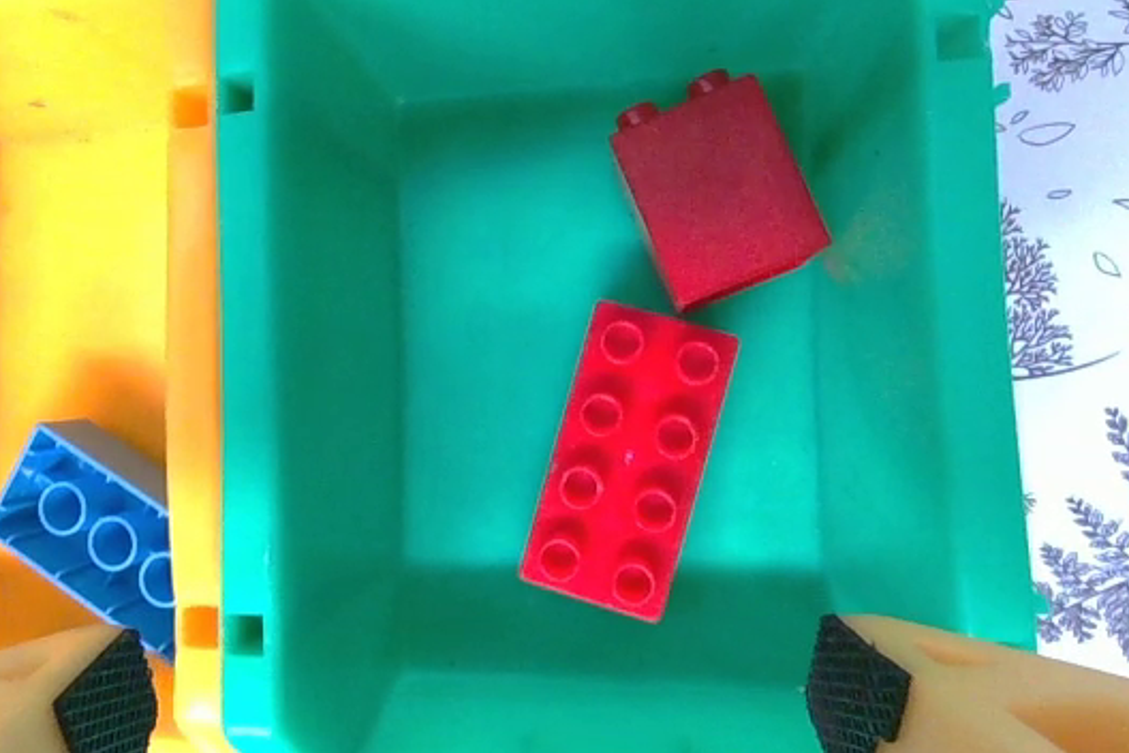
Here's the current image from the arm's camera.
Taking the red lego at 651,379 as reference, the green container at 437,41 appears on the left side in the photo.
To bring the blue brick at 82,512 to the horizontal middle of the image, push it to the right.
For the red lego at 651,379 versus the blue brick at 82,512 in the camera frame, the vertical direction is up.
